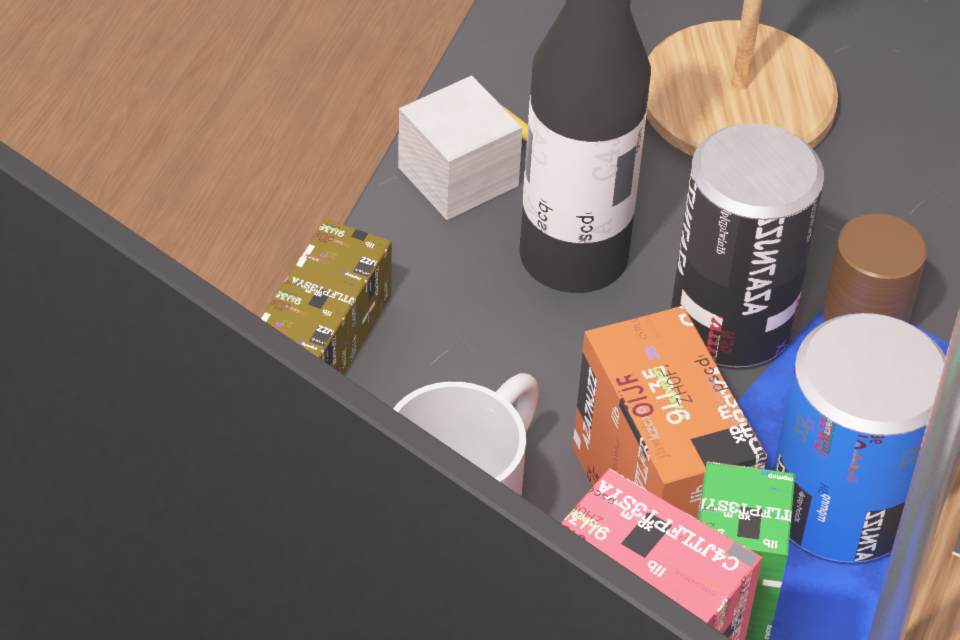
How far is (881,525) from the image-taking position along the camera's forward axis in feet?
3.90

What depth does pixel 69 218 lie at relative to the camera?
0.70m

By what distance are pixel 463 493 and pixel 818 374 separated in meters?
0.53

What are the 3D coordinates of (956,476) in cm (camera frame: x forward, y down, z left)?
(123.7, 7.9, -24.0)

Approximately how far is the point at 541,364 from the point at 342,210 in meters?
1.10

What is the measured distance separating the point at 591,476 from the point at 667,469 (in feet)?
0.35

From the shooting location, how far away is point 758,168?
122.0 cm

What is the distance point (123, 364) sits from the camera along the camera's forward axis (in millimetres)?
736

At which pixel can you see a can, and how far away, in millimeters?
[856,432], 1135 millimeters

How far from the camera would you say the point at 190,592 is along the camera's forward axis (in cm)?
80.3

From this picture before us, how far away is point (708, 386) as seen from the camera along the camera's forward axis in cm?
116.6

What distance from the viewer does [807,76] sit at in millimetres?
1423

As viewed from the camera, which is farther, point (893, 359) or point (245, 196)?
point (245, 196)

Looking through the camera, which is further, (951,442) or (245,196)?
(245,196)

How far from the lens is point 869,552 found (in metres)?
1.21

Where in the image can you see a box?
[658, 408]

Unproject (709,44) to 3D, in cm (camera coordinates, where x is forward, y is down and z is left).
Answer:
(143.8, -16.1, -13.4)

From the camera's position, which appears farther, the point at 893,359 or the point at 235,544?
the point at 893,359
